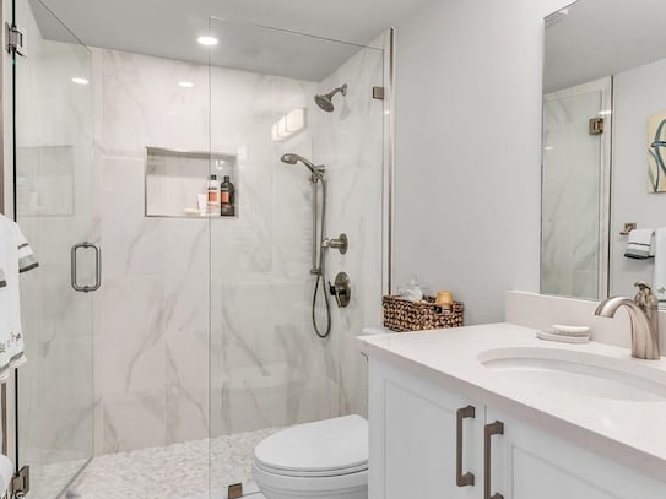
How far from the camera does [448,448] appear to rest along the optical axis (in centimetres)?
114

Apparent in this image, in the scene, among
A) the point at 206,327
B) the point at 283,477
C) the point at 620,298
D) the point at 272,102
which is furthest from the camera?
the point at 206,327

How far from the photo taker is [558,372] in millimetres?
1348

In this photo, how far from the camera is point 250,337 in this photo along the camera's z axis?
7.19 ft

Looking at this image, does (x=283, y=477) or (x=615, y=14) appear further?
(x=283, y=477)

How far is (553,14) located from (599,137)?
477mm

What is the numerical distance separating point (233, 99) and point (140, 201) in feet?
3.54

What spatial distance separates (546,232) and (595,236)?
0.64ft

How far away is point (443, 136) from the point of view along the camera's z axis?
2130 mm

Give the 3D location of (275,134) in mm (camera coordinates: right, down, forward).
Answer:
(-258, -516, 2130)

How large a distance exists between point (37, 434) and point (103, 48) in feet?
6.76

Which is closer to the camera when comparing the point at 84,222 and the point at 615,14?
the point at 615,14

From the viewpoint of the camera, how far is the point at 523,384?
3.35 feet

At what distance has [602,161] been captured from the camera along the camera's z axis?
1.47 metres

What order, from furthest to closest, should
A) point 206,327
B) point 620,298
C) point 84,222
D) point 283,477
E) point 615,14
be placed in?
1. point 206,327
2. point 84,222
3. point 283,477
4. point 615,14
5. point 620,298

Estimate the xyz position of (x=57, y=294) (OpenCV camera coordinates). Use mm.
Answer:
(-1303, 214, 2245)

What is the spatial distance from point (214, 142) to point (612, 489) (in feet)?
6.22

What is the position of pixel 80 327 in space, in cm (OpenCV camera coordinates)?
(-131, 41, 247)

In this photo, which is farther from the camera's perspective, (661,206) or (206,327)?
(206,327)

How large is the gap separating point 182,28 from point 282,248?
1.31 metres

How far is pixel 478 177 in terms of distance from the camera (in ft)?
6.30

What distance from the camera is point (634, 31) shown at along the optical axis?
1400 millimetres

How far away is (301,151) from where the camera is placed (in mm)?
2186
